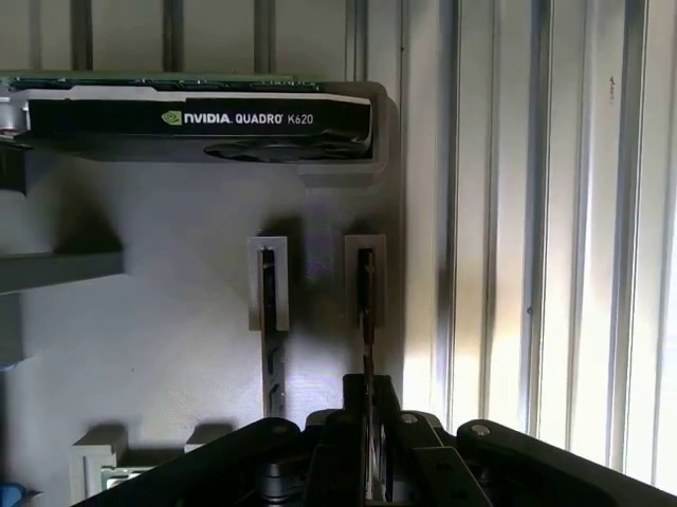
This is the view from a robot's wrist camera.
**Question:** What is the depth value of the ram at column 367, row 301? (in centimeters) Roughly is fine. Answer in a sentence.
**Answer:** The ram at column 367, row 301 appears at a camera distance of 17 cm.

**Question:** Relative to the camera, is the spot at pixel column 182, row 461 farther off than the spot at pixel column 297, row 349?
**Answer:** No

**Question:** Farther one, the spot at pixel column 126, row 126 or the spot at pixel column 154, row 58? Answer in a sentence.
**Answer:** Between the spot at pixel column 154, row 58 and the spot at pixel column 126, row 126, the one that lies farther from the camera is the spot at pixel column 154, row 58.

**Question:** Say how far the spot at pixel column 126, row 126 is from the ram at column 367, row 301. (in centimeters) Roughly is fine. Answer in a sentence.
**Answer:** The vector from the spot at pixel column 126, row 126 to the ram at column 367, row 301 has a length of 11 cm.

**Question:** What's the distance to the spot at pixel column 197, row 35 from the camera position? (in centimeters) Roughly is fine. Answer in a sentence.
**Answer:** The depth of the spot at pixel column 197, row 35 is 17 cm.

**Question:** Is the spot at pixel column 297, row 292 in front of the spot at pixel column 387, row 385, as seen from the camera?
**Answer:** No

